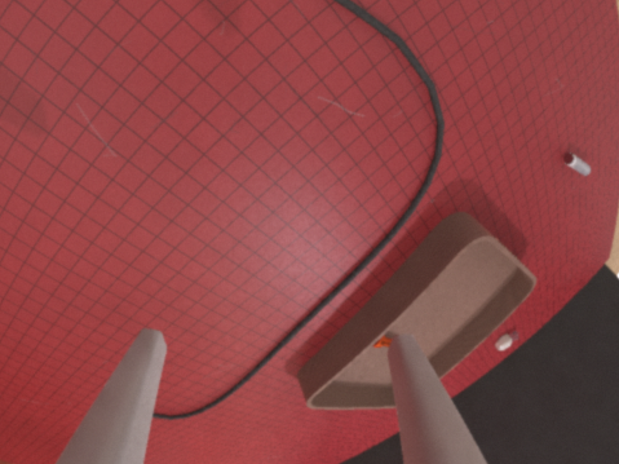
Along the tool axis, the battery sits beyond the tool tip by 13.5 centimetres.
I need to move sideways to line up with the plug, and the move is 28.8 centimetres right.
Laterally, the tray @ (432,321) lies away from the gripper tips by 13.5 centimetres right.
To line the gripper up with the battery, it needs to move 23.6 centimetres right.
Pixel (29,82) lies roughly 13.9 centimetres from the fingertips.
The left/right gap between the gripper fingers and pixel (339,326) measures 4.5 centimetres right.
